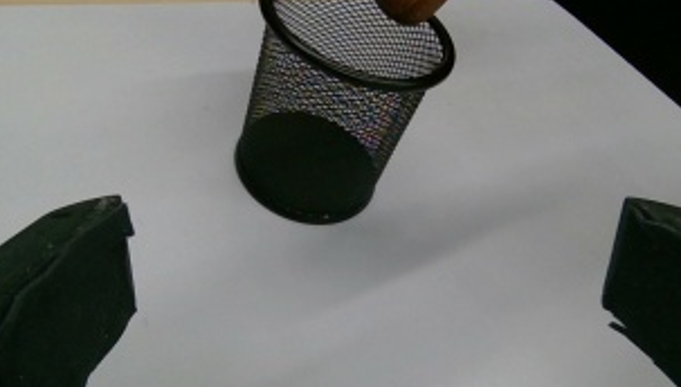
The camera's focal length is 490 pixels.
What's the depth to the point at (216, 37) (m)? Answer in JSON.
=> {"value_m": 0.342}
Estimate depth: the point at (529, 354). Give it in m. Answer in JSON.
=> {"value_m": 0.252}
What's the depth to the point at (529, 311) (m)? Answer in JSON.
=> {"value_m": 0.271}
